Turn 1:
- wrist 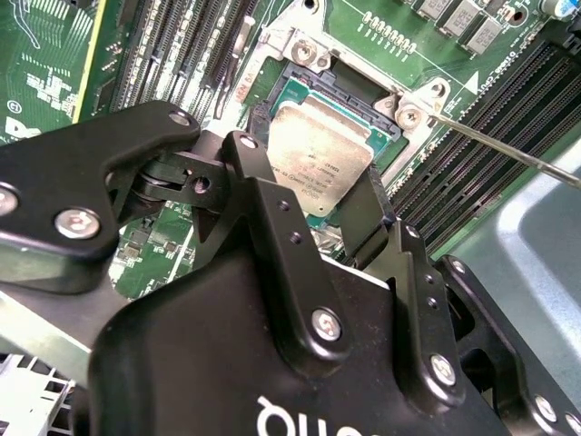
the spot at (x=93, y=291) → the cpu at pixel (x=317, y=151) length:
3.7 in
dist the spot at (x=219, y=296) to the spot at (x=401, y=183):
4.4 in
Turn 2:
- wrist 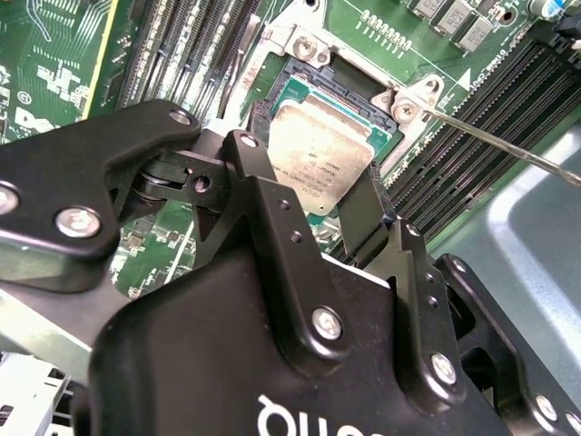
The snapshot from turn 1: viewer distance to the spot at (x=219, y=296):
2.7 in
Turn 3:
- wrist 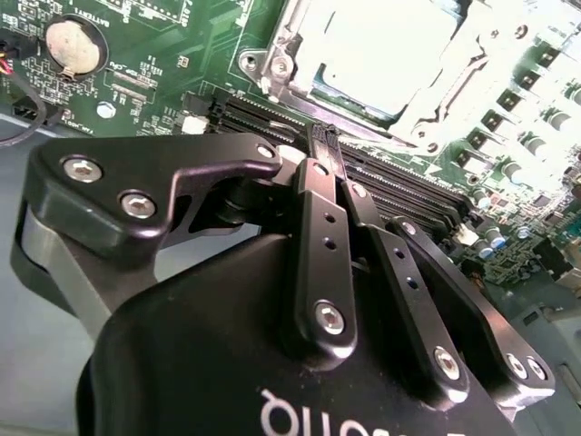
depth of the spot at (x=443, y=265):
4.7 in
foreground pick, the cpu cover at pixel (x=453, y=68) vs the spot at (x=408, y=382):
the spot at (x=408, y=382)
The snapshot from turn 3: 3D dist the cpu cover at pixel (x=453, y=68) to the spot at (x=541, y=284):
6.1 in
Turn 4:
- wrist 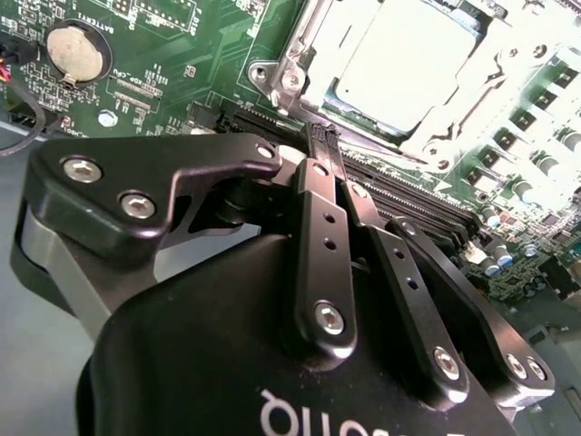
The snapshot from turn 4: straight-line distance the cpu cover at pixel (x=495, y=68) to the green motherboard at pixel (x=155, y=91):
5.4 in
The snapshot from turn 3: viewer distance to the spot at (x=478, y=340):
3.8 in
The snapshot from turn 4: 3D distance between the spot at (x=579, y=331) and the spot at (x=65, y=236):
9.1 in
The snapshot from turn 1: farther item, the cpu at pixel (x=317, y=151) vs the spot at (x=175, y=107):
the cpu at pixel (x=317, y=151)
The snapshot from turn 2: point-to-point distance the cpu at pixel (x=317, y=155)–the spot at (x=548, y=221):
3.9 in
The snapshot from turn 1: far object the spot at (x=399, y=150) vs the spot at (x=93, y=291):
the spot at (x=399, y=150)
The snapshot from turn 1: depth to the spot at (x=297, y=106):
5.1 in
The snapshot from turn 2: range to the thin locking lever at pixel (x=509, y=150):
4.2 in
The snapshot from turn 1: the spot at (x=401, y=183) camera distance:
6.2 in
